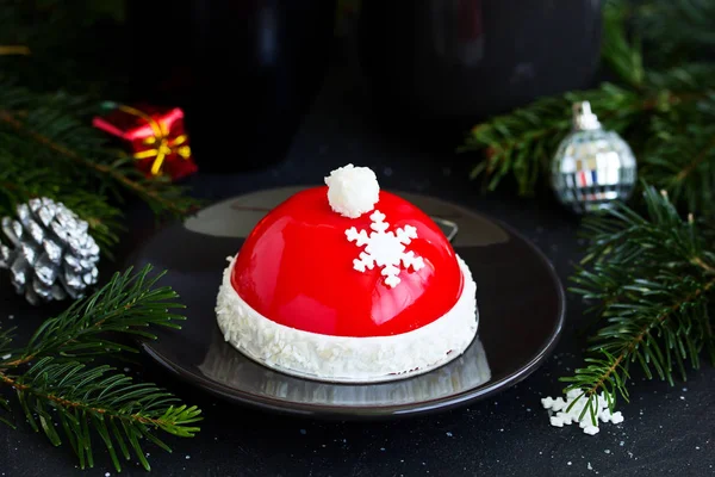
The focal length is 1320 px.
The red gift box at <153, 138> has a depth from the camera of 58 centimetres.
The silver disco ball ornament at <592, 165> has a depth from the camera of 57 centimetres.
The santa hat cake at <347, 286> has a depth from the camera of 45 centimetres.
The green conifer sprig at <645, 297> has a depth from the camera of 50 centimetres.
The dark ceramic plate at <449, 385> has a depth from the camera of 44 centimetres.
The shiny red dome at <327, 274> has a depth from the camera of 45 centimetres.
